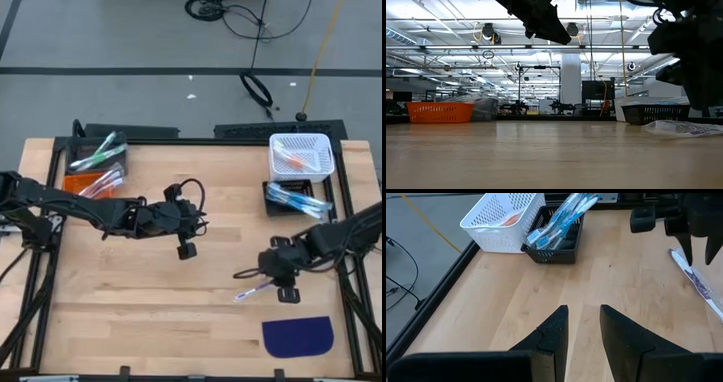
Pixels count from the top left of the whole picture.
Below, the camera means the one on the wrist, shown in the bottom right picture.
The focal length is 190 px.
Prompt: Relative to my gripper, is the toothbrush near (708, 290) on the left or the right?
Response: Right

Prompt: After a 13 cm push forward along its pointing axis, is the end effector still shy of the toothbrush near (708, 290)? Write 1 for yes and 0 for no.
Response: 1

